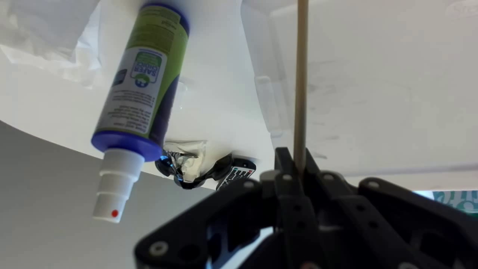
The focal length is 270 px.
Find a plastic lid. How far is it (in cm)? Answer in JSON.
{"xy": [121, 164], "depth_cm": 19.2}
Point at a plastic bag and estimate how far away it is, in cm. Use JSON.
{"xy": [49, 27], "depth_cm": 24.5}
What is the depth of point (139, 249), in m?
0.083
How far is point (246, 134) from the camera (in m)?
0.473
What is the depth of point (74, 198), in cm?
156.9
